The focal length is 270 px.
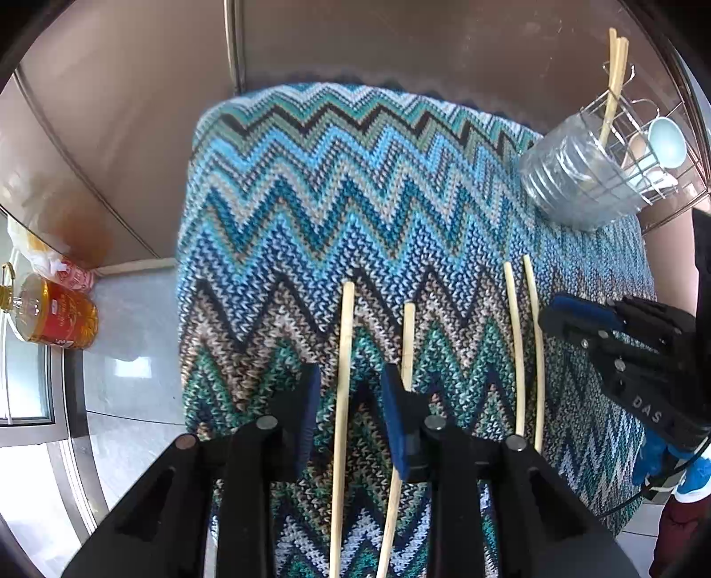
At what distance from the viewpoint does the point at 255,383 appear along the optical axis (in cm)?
12.0

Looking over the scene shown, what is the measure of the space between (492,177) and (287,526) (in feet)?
0.943

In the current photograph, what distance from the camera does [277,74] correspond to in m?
0.182

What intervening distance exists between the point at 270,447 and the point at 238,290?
0.082m

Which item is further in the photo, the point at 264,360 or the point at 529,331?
the point at 529,331

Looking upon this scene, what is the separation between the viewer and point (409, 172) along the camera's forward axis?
176 mm

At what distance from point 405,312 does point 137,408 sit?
710 millimetres

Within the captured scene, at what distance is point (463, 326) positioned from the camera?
0.502 feet

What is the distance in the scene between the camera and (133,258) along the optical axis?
46.8cm

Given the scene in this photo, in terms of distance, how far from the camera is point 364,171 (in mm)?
169

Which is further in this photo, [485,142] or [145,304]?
[145,304]

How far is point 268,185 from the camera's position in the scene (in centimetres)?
14.8

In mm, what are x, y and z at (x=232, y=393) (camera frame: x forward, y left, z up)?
(116, 57, -45)

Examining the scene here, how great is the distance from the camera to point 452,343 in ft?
0.491

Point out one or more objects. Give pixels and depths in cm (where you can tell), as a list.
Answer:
- zigzag cloth (310, 187): 15.7 cm
- oil bottle (53, 318)
- clear utensil holder (577, 177)

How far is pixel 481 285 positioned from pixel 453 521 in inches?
5.86

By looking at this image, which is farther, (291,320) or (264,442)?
(291,320)

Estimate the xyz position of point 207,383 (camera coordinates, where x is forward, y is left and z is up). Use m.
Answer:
(0.115, 0.070, -0.041)
